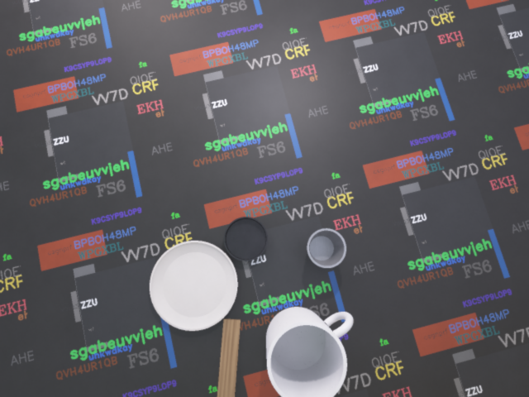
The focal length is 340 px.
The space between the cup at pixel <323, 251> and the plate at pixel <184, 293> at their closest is 0.112 m.
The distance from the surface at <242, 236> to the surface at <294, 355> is 0.189 m.
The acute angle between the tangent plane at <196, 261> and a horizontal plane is 0°.
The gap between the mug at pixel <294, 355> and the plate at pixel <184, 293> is 0.062 m.
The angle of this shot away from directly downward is 9°.
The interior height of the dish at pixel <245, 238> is 0.010 m.
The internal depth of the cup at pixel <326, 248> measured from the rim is 0.039 m.
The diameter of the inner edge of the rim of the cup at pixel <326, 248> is 0.050 m.
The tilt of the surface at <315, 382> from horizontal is 90°.
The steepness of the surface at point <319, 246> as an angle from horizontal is 0°.
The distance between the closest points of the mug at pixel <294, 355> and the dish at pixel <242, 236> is 0.087 m.
